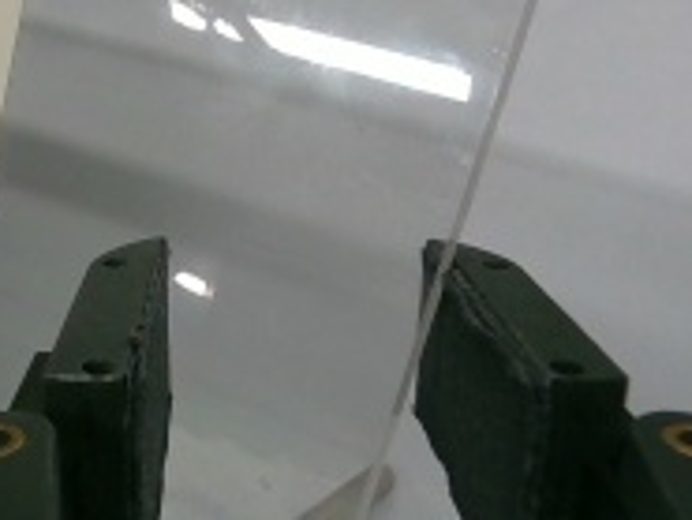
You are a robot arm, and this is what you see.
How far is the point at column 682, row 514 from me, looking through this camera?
6.4 cm
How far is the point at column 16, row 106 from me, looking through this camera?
24.8 cm
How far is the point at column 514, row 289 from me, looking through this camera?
9.7 cm
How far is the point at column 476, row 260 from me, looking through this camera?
11.0 cm
